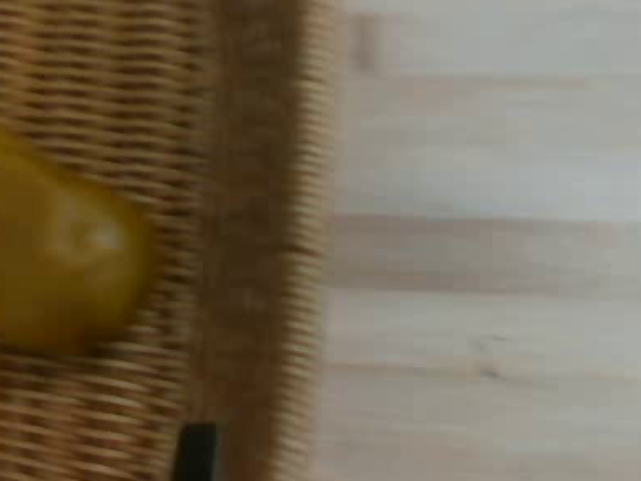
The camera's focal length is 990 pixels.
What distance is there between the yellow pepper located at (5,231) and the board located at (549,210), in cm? Around 16.4 centimetres, point to point.
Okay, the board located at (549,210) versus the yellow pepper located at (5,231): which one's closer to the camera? I'd say the yellow pepper.
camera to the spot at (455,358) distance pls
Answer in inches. 12.1 inches or so.
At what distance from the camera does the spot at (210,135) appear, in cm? Looks like 32.1 centimetres.
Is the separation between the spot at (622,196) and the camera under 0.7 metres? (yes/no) yes
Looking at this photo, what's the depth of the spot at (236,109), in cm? It's roughly 31.2 centimetres from the lens.
